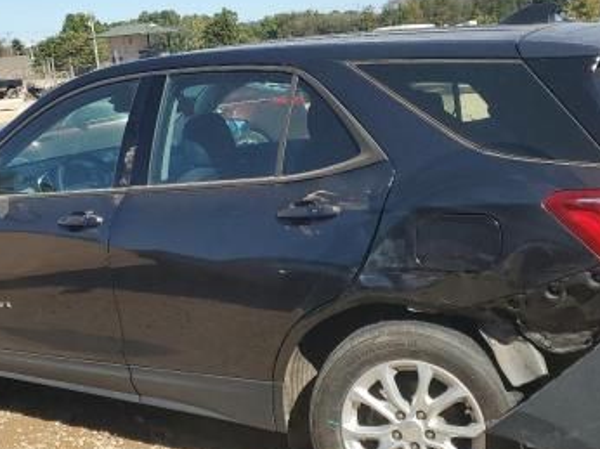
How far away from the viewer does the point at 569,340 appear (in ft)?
10.1

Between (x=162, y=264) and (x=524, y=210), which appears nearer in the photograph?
(x=524, y=210)

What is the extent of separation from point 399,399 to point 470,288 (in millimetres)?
500

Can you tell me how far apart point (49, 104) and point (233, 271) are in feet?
4.75

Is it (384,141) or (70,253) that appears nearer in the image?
(384,141)

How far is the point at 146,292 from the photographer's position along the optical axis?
3900mm

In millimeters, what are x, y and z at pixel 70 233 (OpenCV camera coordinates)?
(-1000, 39, 4147)

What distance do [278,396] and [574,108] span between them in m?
1.54

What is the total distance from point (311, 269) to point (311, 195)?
11.0 inches

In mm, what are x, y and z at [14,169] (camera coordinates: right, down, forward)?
(-1357, -262, 4551)

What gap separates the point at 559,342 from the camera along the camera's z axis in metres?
3.10

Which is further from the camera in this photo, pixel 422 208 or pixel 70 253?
pixel 70 253

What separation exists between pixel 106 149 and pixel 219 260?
918mm

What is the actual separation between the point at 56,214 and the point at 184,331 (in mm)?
872

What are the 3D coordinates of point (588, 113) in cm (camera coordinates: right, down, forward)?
(93, -36, 309)

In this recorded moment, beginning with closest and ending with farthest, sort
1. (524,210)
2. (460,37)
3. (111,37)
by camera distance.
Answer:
(524,210)
(460,37)
(111,37)

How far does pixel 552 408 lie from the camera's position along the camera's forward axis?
297 centimetres

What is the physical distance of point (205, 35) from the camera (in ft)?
250

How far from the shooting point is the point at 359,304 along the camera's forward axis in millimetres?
3349

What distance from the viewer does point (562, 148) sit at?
3.09 metres

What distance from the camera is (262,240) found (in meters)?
3.55

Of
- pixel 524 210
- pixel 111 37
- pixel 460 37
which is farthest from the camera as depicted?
pixel 111 37

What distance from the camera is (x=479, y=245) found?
3117 mm
